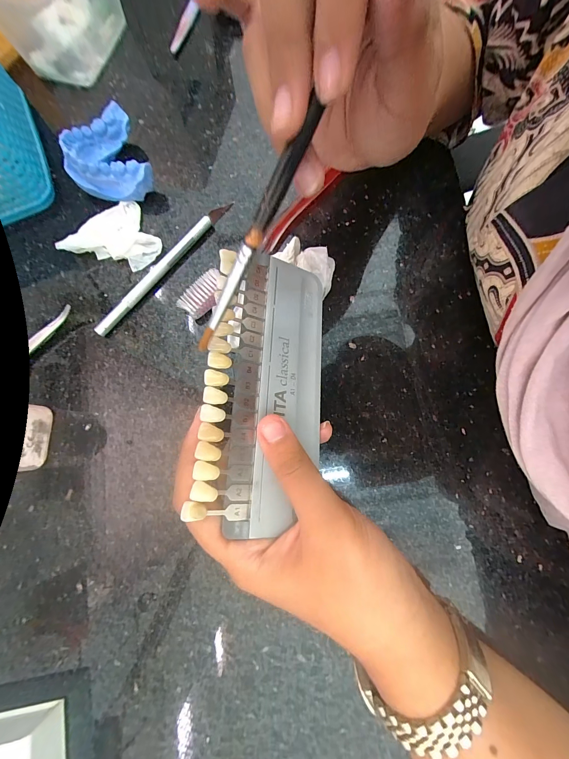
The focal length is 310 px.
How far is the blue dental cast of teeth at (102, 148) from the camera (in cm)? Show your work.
Edge pixels: (102, 112), (143, 201)
Real span across the line of sight ≈ 7.4 cm
Span in pixels = √((143 - 102)² + (201 - 112)²) = 98 px
Distance from the camera = focal length · real span / span in pixels = 310 · 7.4 / 98 = 23.4 cm
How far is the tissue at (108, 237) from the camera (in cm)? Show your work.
Edge pixels: (62, 250), (136, 203)
Real span across the line of sight ≈ 6.6 cm
Span in pixels = √((136 - 62)² + (250 - 203)²) = 88 px
Distance from the camera = focal length · real span / span in pixels = 310 · 6.6 / 88 = 23.2 cm
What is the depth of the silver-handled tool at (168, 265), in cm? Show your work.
Edge pixels: (222, 206), (97, 335)
Real span across the line of sight ≈ 13.1 cm
Span in pixels = √((222 - 97)² + (335 - 206)²) = 180 px
Distance from the camera = focal length · real span / span in pixels = 310 · 13.1 / 180 = 22.6 cm
